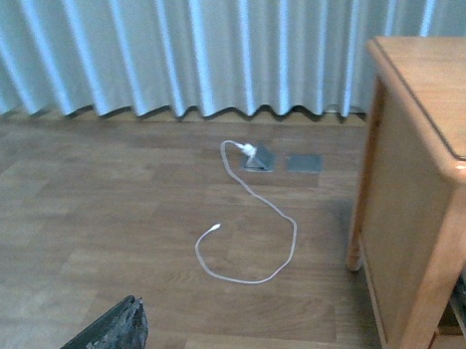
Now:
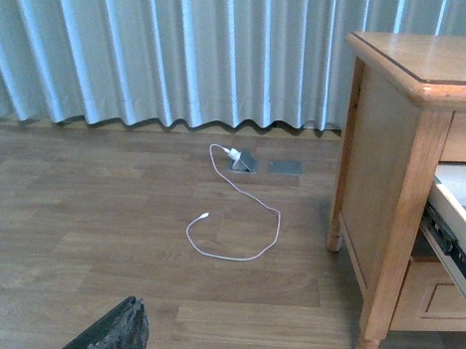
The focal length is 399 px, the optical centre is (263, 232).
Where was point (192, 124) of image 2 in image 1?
[205, 113]
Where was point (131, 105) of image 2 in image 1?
[141, 95]
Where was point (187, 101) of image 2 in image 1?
[199, 89]
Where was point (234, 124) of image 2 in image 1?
[249, 112]
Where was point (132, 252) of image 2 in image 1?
[140, 272]
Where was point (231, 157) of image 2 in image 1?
[245, 153]
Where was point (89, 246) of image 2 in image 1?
[95, 265]
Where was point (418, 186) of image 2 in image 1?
[448, 265]
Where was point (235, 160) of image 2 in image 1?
[250, 157]
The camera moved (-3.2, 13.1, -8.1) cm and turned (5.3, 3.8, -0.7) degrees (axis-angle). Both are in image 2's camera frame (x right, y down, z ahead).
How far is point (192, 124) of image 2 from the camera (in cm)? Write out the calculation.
In image 1: (205, 113)
Lens distortion: small
Corrected for the turn = (205, 113) rotated by (-5.3, -3.8, 0.7) degrees = (181, 150)
Parallax in y = 150 - 124 = 26 px
Pixels from centre = 150 - 232 = -82 px
Depth = (focal length * move down - pixels from centre * move ahead) / parallax = (399 * 13.1 - (-82) * (-8.1)) / 26 = (5226.9 - 664.2) / 26 = 4562.7 / 26 = 175.5 cm
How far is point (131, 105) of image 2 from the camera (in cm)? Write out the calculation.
In image 1: (141, 95)
Lens distortion: small
Corrected for the turn = (141, 95) rotated by (-5.3, -3.8, 0.7) degrees = (117, 131)
Parallax in y = 131 - 105 = 26 px
Pixels from centre = 131 - 232 = -101 px
Depth = (focal length * move down - pixels from centre * move ahead) / parallax = (399 * 13.1 - (-101) * (-8.1)) / 26 = (5226.9 - 818.1) / 26 = 4408.8 / 26 = 169.6 cm
